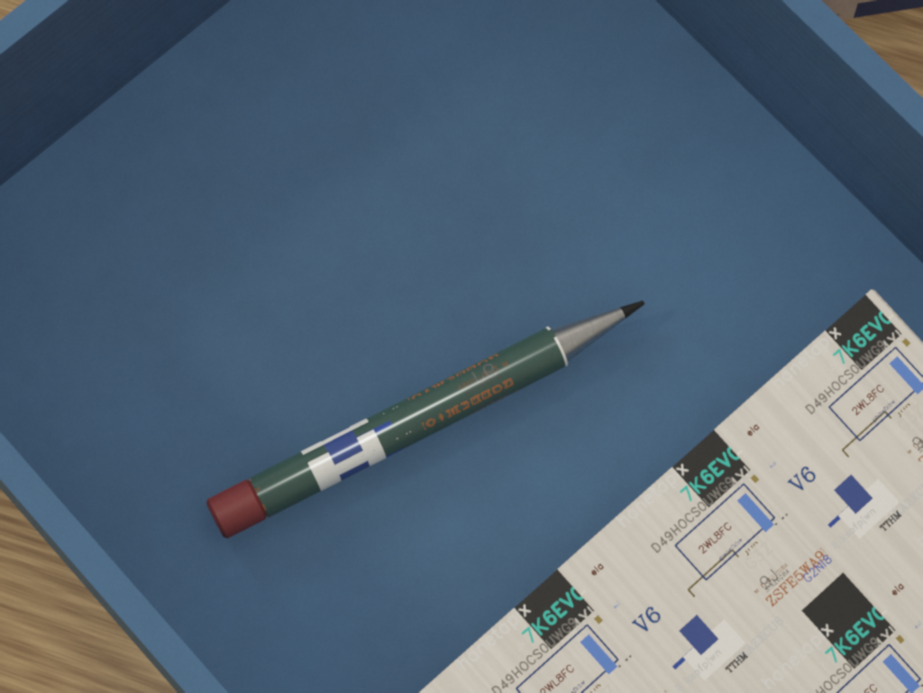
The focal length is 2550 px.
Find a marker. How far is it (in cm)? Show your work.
Location: (407, 421)
Opposite edges: (215, 520), (643, 301)
Size in pixels = √((643 − 215)² + (520 − 301)²) = 481 px
True size ≈ 14.3 cm
Depth = focal length × true size / size in pixels = 2550 × 14.3 / 481 = 75.8 cm
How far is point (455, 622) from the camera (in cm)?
74.0
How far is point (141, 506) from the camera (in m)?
0.75
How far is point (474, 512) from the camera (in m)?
0.75
